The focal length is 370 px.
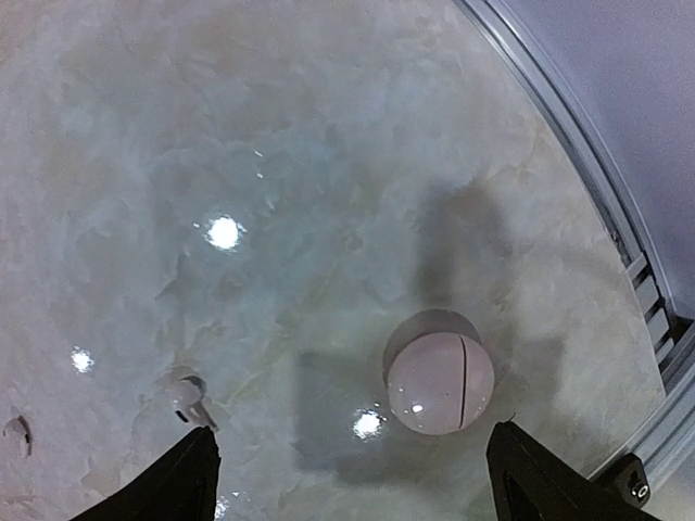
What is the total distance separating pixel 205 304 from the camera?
16.3 cm

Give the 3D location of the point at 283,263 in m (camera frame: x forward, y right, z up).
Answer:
(0.164, -0.029, -0.002)

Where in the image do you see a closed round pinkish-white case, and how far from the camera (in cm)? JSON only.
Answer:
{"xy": [440, 382], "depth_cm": 15.5}

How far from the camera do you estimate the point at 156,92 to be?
0.508 feet

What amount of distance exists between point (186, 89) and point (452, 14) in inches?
5.54

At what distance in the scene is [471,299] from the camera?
0.169 metres

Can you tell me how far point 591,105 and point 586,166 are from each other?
34mm

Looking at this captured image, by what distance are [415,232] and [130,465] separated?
0.672ft

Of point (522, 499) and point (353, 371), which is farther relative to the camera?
point (353, 371)

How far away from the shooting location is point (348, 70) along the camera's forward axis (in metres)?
0.159

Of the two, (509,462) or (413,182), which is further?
(413,182)

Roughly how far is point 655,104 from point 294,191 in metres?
0.191

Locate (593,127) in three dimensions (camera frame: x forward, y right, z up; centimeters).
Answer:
(16.3, 13.3, 7.2)

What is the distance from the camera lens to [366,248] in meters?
0.165

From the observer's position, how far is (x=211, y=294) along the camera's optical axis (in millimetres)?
163

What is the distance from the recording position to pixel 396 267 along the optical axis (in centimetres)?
16.6

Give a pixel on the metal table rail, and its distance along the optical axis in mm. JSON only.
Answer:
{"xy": [608, 207], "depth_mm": 173}

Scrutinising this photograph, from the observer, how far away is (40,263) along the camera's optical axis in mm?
157
